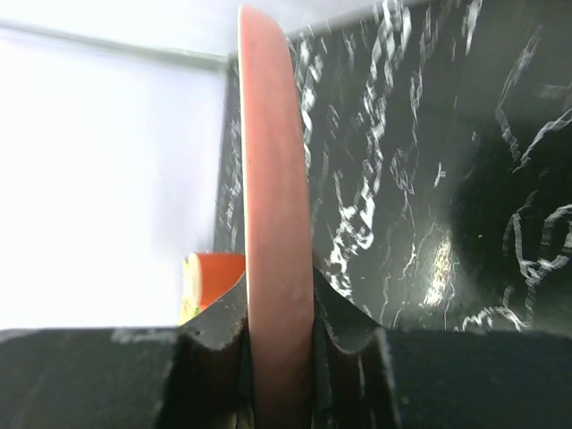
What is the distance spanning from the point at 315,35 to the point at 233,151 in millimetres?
333

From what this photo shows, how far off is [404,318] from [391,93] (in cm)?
19.1

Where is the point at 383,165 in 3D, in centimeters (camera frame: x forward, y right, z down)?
(31.0, 8.3, -4.6)

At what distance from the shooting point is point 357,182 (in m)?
0.34

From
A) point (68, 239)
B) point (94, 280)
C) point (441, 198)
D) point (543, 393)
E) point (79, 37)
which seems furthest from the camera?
point (94, 280)

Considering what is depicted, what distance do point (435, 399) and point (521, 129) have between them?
0.736ft

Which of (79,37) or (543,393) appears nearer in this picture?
(543,393)

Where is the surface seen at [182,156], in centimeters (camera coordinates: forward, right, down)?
(80.3, -24.5, -14.1)

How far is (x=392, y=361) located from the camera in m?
0.03

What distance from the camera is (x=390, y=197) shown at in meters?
0.30

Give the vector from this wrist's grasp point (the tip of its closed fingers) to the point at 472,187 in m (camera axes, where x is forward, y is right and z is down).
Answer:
(0.083, 0.124, -0.040)

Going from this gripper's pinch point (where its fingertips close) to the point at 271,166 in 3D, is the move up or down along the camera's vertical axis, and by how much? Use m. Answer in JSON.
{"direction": "up", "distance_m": 0.032}

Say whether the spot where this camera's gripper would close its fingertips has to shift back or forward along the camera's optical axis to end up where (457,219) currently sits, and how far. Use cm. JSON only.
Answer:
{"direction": "forward", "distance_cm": 9.4}

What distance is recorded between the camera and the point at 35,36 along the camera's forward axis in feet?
2.05

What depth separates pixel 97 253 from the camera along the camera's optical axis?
79.7 cm

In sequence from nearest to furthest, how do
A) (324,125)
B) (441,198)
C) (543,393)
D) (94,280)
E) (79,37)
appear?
(543,393)
(441,198)
(324,125)
(79,37)
(94,280)

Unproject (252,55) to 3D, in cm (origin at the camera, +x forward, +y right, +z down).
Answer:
(9.3, -1.0, -4.3)

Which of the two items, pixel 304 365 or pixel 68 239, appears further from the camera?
pixel 68 239

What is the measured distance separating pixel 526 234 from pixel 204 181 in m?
0.73

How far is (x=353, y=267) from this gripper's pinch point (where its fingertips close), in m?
0.21

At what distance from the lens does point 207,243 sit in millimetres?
895

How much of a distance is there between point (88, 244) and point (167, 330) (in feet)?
2.85

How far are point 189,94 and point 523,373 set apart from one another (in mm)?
823

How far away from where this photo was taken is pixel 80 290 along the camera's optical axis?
0.81 meters

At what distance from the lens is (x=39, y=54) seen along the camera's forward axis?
2.095 ft

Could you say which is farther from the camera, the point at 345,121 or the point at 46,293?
the point at 46,293

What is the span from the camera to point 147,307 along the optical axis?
0.89 m
